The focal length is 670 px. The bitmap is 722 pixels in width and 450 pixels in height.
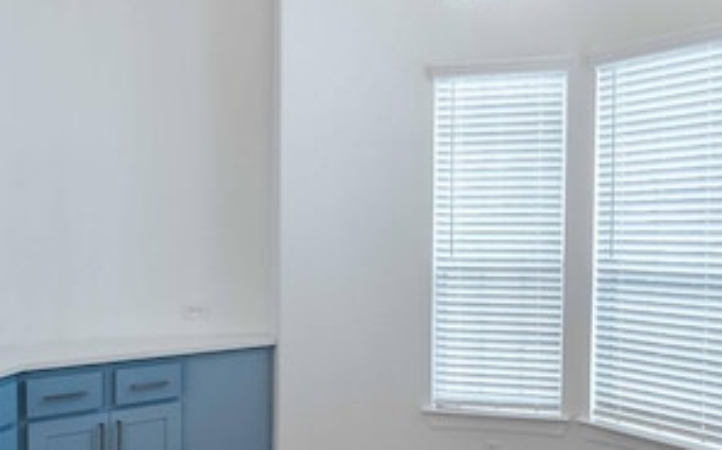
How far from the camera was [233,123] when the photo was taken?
3.63 m

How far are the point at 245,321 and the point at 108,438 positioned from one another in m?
0.87

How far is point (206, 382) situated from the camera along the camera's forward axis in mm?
3206

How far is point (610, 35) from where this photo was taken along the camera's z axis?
299 centimetres

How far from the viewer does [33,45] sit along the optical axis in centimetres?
342

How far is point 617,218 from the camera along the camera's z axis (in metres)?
2.95

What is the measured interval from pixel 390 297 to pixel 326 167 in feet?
2.38

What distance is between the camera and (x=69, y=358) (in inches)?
117

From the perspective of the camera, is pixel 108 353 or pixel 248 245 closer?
pixel 108 353

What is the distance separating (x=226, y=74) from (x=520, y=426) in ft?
7.74

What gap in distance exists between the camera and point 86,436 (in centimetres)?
296

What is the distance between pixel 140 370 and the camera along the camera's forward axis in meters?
3.05

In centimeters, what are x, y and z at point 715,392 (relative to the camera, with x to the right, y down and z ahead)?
(149, 70, 256)

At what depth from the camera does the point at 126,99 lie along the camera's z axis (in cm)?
355

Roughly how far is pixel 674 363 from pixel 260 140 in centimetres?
233

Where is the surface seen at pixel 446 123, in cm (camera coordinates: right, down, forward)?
(46, -51, 338)

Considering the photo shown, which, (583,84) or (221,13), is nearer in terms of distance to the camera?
(583,84)

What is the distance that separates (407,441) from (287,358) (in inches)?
30.0

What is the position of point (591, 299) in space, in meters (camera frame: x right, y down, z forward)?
(1.11, 0.36, 3.05)

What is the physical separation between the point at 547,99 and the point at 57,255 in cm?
246
